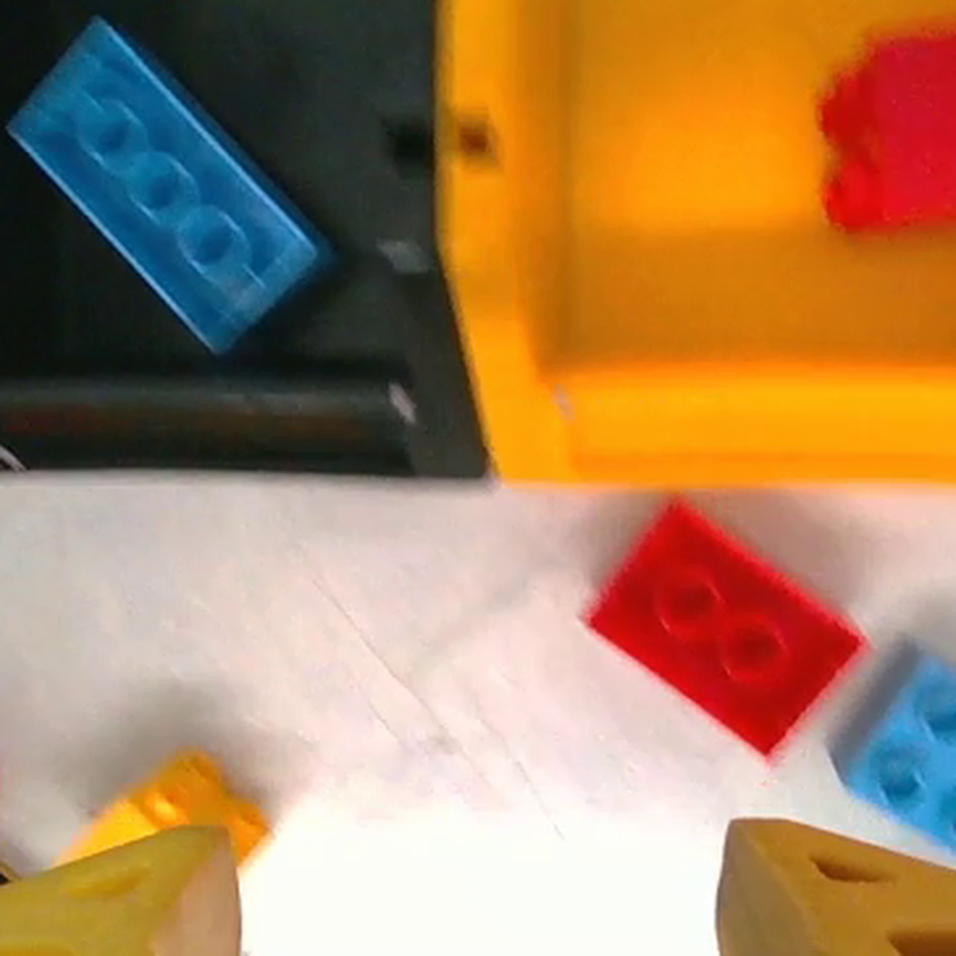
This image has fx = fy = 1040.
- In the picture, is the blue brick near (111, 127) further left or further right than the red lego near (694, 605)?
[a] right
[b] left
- b
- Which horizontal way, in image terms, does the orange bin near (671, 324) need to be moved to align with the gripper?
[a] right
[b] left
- b
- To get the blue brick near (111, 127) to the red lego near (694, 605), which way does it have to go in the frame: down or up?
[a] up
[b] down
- b
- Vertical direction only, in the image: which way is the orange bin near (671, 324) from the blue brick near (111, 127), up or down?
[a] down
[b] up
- a
